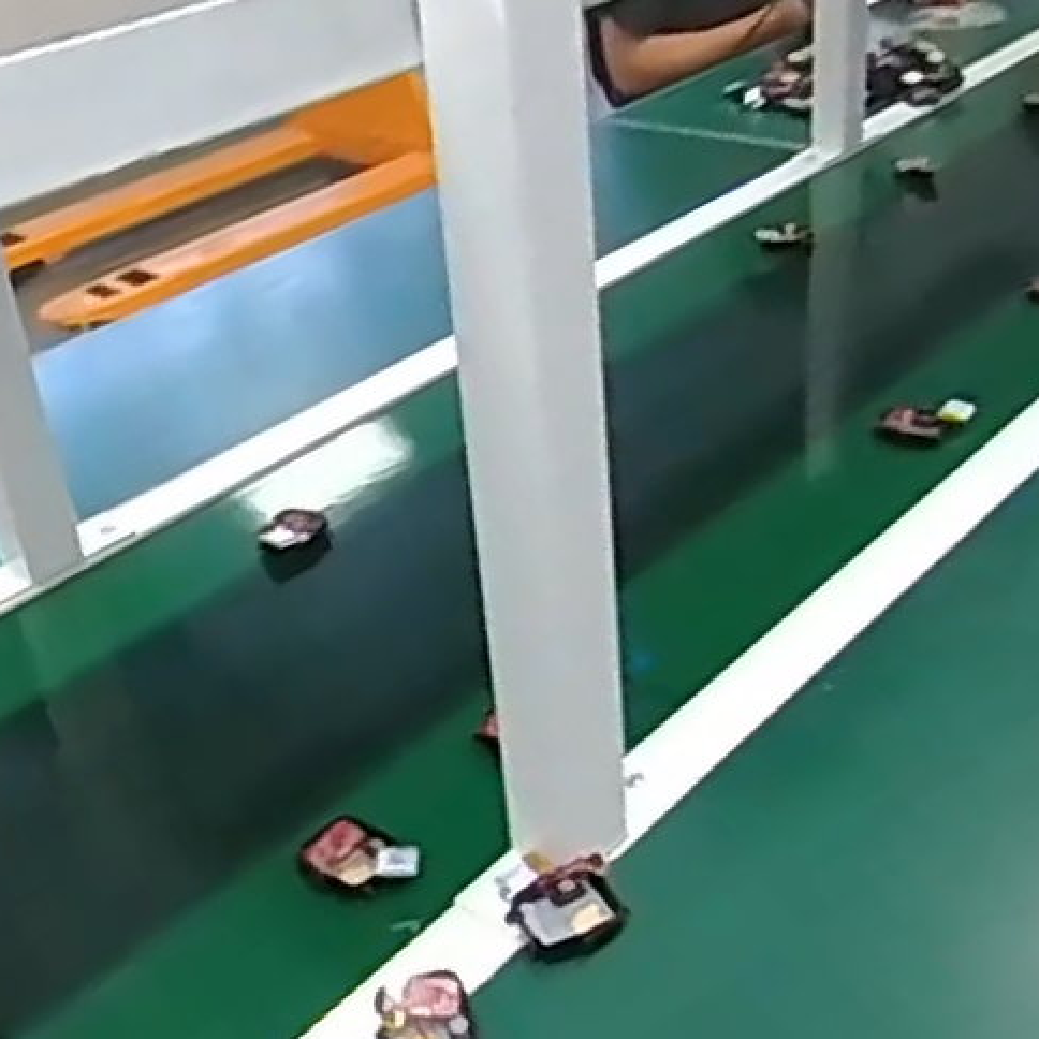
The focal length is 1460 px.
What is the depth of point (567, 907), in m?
0.628
